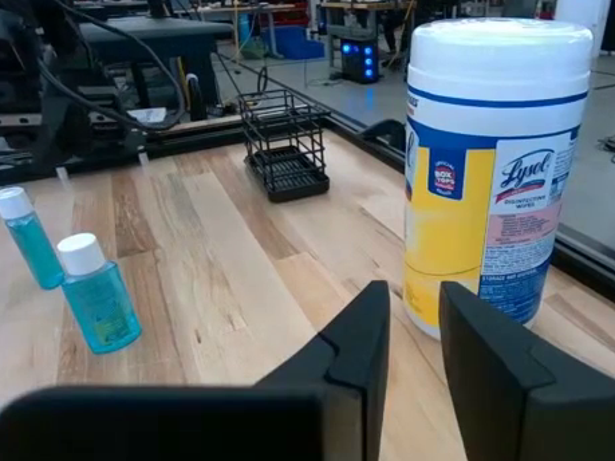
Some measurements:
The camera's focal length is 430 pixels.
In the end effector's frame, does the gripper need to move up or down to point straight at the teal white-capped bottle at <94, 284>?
Down.
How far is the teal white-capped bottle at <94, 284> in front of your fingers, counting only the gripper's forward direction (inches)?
6.4 inches.
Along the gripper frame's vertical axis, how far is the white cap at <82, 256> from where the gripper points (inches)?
Down 2.5 inches.
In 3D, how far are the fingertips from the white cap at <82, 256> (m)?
0.267 metres.
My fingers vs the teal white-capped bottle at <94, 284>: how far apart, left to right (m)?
Left 0.201 metres.
